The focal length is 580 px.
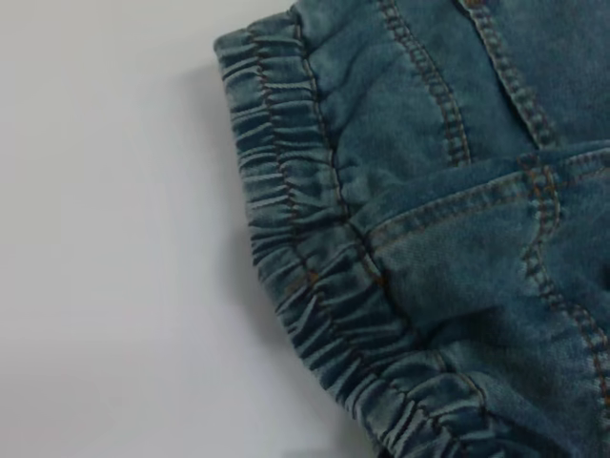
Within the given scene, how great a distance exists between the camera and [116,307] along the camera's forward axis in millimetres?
255

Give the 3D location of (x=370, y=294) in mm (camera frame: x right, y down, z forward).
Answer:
(31, 26, 247)

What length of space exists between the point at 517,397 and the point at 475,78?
0.511 ft

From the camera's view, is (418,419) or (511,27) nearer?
(418,419)

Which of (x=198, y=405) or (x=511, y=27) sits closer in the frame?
(x=198, y=405)

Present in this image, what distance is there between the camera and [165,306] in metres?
0.254

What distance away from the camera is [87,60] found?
310 mm

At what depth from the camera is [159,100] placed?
0.977 feet

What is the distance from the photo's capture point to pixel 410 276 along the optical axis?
0.247 meters

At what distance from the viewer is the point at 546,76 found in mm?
294

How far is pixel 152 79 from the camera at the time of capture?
0.303m

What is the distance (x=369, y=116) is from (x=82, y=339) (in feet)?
0.544

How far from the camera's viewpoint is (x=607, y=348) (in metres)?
0.232

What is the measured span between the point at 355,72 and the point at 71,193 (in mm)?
150

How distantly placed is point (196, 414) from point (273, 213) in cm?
9.2

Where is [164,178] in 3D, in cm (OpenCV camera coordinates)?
(-6.4, -2.6, 28.0)

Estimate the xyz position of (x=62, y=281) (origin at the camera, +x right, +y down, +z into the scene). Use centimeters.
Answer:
(-10.5, 2.2, 26.1)

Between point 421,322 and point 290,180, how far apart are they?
8.7 cm

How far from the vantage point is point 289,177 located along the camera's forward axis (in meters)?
0.270

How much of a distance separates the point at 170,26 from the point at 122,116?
61mm
